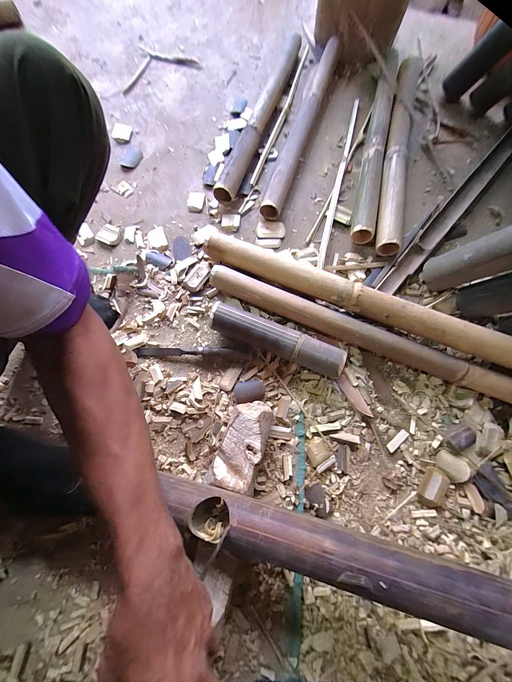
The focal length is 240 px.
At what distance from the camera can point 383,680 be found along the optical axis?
0.358 m

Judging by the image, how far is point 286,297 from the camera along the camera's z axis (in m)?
0.479

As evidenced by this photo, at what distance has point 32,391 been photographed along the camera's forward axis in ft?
1.579

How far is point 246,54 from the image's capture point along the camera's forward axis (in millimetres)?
763

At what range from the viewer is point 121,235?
589 mm

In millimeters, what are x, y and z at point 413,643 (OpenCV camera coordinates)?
(237, 457, 366)

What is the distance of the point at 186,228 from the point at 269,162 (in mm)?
300

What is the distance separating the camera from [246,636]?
380mm

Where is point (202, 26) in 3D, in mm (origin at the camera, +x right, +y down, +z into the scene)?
(-178, -1044, 812)

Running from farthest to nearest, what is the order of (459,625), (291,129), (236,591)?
(291,129), (236,591), (459,625)

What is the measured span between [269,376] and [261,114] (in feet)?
2.205

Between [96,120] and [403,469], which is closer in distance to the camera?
[96,120]

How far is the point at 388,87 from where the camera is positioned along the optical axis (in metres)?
0.610

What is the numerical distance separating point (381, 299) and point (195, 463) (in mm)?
460

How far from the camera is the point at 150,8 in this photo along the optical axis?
86.6 cm

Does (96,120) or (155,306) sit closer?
(96,120)

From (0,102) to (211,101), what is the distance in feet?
2.177

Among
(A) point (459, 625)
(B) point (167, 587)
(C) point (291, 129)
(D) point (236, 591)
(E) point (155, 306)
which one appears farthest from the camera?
(C) point (291, 129)

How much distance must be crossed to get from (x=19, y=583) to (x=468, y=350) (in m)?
0.859

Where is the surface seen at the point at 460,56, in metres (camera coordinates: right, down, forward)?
(0.550, -0.766, 0.653)

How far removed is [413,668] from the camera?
1.178 feet

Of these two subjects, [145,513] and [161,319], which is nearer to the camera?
[145,513]

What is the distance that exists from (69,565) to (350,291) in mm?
674
